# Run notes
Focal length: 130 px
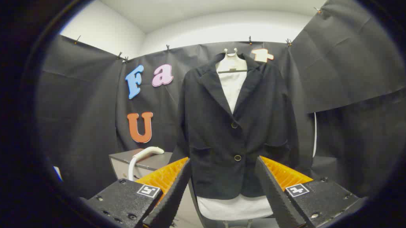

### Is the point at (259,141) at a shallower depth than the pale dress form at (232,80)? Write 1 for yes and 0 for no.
1

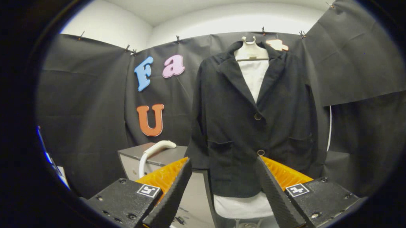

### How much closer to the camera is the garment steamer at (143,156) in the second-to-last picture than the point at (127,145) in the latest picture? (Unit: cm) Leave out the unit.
44.2

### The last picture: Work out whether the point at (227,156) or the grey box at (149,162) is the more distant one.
grey box at (149,162)

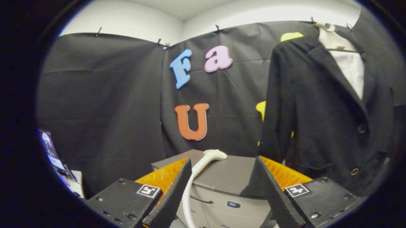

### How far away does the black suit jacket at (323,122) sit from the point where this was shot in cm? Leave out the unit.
16.7

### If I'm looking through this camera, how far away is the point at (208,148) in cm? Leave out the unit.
88.9

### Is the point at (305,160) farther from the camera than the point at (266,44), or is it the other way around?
point at (266,44)

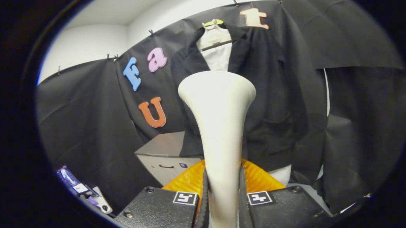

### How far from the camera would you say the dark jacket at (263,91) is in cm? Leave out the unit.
34.9

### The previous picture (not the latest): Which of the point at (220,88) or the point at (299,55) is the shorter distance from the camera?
point at (299,55)

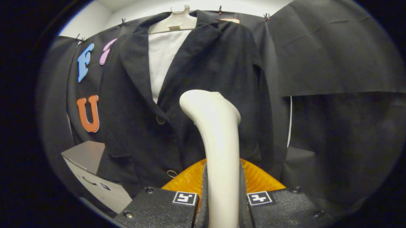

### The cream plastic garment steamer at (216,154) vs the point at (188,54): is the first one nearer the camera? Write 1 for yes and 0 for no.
1

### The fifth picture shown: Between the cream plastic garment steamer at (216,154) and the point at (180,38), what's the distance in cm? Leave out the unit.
27.8

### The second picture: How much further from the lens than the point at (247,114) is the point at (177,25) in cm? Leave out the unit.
85.8

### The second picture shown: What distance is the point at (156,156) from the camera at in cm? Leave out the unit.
54.9

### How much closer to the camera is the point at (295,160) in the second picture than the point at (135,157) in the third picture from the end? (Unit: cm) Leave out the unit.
56.6

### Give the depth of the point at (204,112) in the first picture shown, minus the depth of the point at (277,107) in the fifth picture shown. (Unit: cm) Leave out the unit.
-25.8

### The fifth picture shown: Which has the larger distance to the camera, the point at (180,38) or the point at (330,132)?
point at (330,132)

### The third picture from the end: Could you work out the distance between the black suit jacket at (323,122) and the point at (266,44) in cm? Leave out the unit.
72.5

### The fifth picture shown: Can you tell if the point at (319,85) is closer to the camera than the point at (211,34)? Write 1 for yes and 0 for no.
0

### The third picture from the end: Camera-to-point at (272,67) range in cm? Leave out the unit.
28.9

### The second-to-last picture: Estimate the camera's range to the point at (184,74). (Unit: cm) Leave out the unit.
44.0

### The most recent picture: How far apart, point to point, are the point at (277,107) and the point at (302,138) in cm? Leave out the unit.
29.2

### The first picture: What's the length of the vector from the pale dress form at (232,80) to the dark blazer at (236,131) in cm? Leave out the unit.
22.1

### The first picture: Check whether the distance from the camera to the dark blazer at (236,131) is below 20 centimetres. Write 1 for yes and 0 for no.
0

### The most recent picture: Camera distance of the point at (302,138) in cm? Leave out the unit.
60.7

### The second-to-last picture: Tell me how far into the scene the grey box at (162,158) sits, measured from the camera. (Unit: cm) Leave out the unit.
62.1

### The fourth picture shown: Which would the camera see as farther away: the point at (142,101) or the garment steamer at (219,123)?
point at (142,101)

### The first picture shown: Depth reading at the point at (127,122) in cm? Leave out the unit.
108.0

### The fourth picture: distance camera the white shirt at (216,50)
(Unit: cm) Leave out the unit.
38.4

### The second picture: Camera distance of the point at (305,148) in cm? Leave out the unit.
28.5

